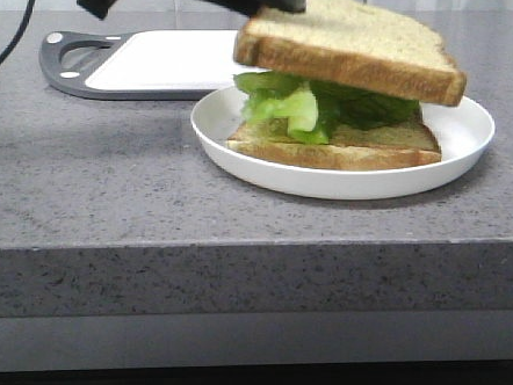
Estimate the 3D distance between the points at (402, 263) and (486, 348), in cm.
9.2
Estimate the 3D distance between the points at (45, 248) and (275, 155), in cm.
12.4
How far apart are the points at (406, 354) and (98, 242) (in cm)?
17.6
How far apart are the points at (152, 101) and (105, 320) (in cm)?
19.7
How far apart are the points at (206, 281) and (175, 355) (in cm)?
6.7
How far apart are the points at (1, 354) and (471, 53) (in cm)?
77.1
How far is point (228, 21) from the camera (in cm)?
85.3
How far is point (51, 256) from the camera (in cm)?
26.0
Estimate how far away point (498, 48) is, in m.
0.909
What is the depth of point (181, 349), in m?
0.307
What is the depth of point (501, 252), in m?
0.265
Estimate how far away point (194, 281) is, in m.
0.267
